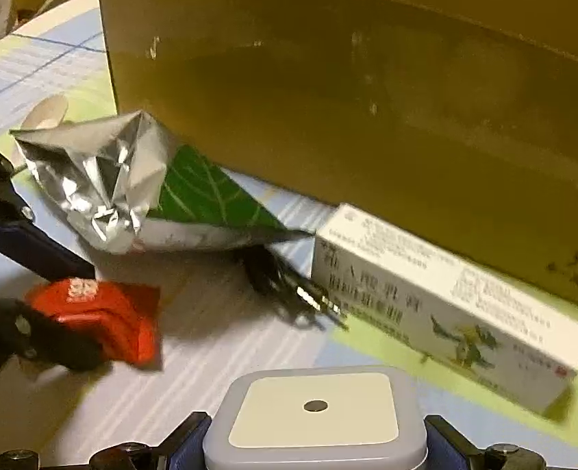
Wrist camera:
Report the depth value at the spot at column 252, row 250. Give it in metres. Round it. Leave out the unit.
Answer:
0.25
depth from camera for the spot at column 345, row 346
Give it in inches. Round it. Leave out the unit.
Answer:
9
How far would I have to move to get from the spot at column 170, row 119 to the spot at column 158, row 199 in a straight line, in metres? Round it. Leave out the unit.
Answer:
0.12
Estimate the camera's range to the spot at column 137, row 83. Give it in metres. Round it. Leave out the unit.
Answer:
0.30
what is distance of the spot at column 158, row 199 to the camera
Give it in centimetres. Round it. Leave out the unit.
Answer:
20
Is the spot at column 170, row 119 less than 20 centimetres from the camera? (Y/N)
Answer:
N
